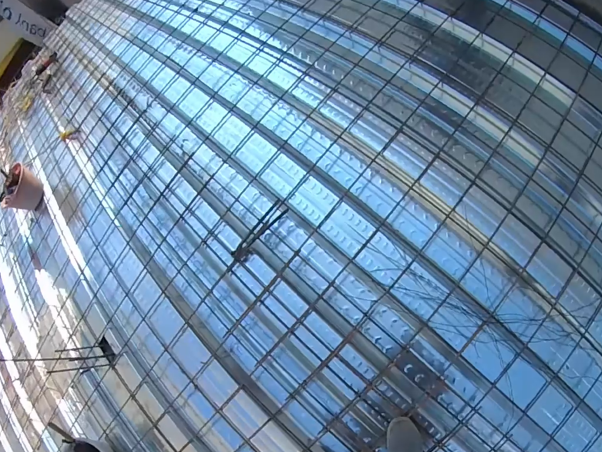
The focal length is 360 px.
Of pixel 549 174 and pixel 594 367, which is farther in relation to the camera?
pixel 549 174

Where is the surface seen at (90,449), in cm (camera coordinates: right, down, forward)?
(-87.4, 92.0, 108.8)

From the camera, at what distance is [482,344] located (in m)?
0.92

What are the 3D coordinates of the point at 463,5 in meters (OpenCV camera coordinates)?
(0.684, -0.935, 1.201)

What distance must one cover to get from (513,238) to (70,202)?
1945 millimetres

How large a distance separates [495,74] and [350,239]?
2.724 feet

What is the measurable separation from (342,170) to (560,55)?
102.9cm

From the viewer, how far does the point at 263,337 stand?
115.9 centimetres

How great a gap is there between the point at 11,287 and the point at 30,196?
25.12 inches

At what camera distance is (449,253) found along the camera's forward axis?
1049mm

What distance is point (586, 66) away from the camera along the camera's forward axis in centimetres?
98.1

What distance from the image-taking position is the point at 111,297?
1.39 meters

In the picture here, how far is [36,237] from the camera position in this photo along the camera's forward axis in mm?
1671

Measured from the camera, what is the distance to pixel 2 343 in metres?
1.54

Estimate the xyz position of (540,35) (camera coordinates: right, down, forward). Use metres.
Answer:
(0.971, -0.780, 1.071)

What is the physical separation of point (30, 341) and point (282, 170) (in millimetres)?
1657

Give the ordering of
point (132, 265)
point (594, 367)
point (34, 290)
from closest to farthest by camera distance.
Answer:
point (594, 367) → point (132, 265) → point (34, 290)

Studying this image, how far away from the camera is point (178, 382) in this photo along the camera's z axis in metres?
1.22

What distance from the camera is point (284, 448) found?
1.02m

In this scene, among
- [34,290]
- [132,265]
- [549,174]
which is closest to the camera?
[549,174]

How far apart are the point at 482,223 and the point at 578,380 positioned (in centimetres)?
61.1

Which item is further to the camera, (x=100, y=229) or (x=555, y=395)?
(x=100, y=229)
